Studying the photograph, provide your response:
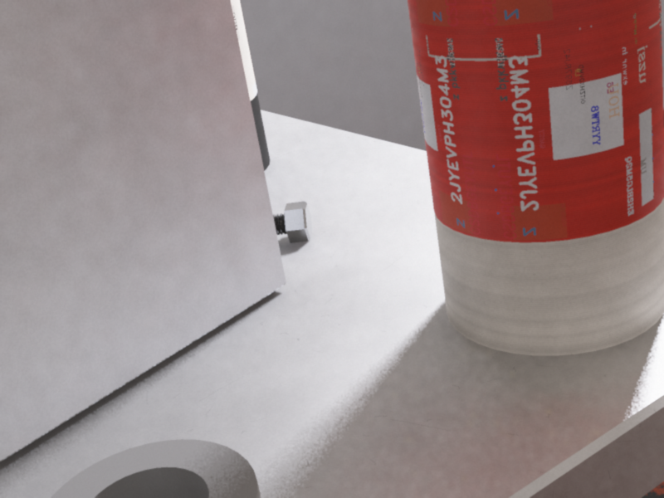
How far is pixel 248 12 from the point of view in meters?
2.802

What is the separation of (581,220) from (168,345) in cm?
14.9

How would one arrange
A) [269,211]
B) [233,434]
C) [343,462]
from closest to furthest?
[343,462] → [233,434] → [269,211]

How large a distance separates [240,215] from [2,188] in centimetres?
9.7

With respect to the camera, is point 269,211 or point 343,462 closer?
point 343,462

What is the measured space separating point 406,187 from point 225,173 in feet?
0.462

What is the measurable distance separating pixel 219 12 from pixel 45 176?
0.287ft

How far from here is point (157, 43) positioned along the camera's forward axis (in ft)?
1.034

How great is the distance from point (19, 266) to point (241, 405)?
8.2cm

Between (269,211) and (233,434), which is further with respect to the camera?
(269,211)

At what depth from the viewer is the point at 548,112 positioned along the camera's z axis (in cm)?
27.3

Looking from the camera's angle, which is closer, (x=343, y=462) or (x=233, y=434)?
(x=343, y=462)

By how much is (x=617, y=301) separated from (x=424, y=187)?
17.5 centimetres

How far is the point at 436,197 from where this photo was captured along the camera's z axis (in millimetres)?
314

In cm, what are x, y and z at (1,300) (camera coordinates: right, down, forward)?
(-9.9, 1.5, 28.7)

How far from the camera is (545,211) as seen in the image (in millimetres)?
285

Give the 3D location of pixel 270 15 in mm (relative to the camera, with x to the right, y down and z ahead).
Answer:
(-181, -691, 2828)

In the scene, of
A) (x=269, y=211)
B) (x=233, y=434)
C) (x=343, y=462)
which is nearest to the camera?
(x=343, y=462)

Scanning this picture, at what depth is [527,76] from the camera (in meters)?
0.269

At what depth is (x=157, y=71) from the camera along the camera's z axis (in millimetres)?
317

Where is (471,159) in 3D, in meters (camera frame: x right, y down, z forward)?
(0.042, -0.027, 0.289)

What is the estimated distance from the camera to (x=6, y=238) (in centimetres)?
28.5

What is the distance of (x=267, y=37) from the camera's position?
2.846m
